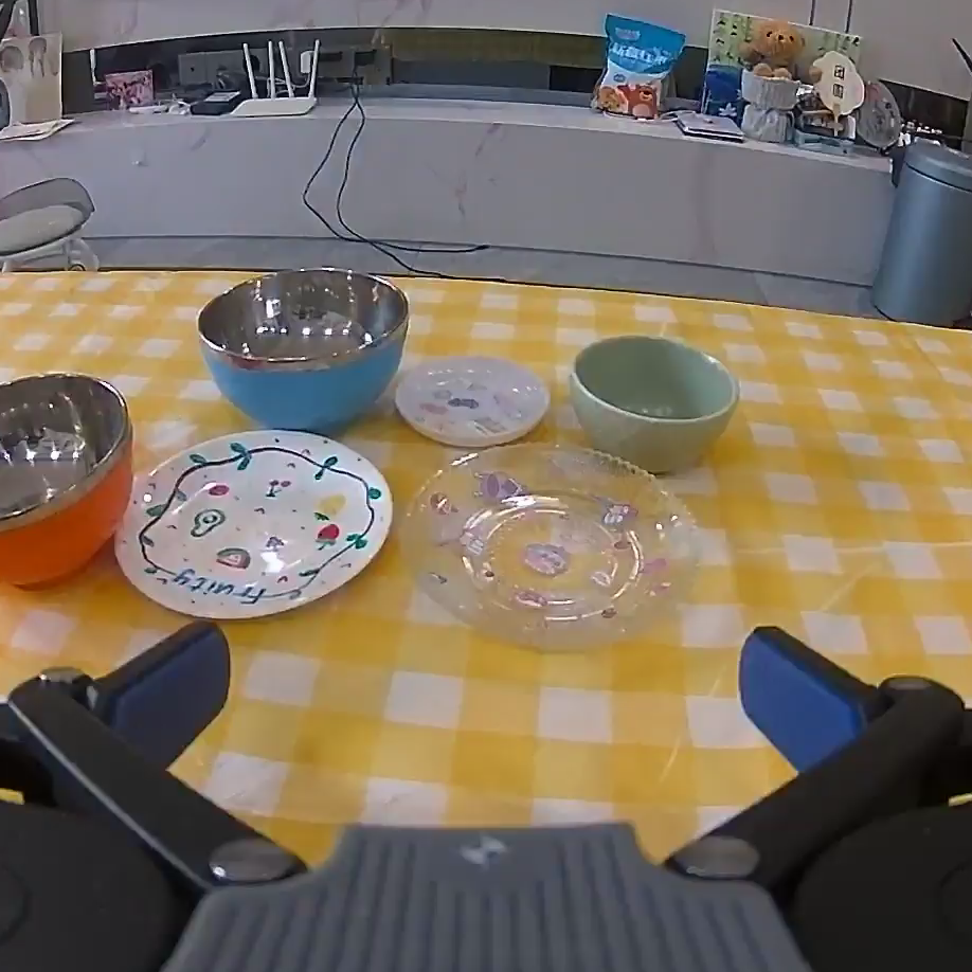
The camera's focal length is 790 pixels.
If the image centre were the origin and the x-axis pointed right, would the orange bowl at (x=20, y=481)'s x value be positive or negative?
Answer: Negative.
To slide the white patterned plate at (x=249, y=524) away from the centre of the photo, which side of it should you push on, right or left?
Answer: Right.
